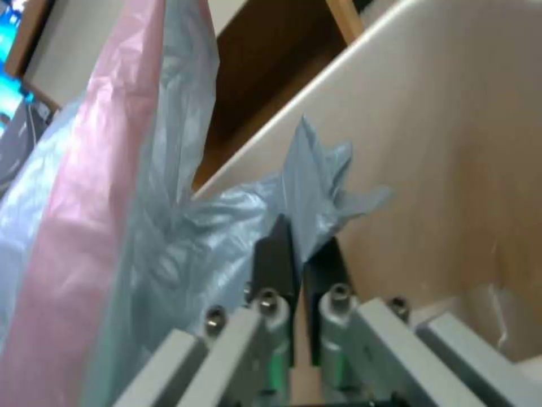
closer one? the spot at pixel 43,31 / the spot at pixel 418,64 -> The spot at pixel 418,64.
I need to know: is the spot at pixel 74,55 nearer the camera than the spot at pixel 459,118 is? -> No.
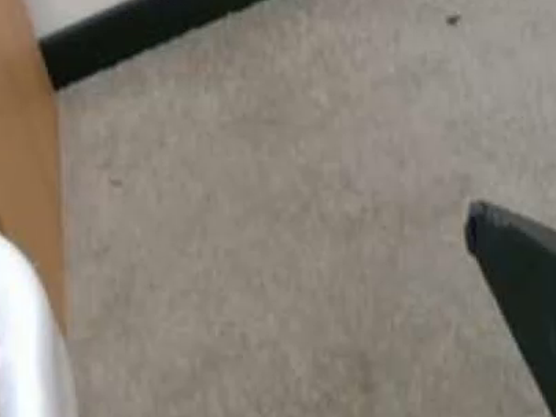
closer one? the spot at pixel 453,286 / the spot at pixel 169,110 -> The spot at pixel 453,286.
I need to know: is the spot at pixel 177,59 nearer the camera than the spot at pixel 249,275 is? -> No.
